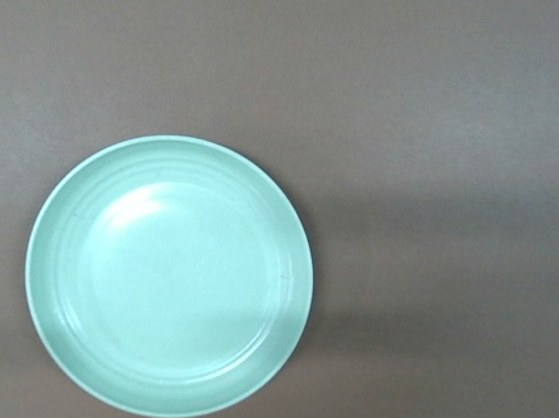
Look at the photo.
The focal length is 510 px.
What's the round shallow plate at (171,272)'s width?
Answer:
That'd be about 19.8 cm.
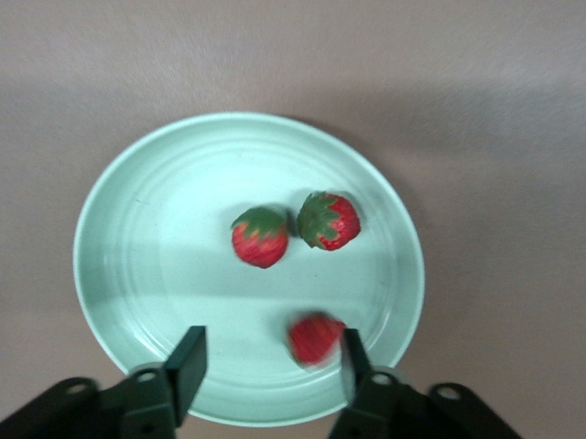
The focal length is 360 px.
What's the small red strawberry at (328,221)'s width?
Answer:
That'd be about 3.3 cm.
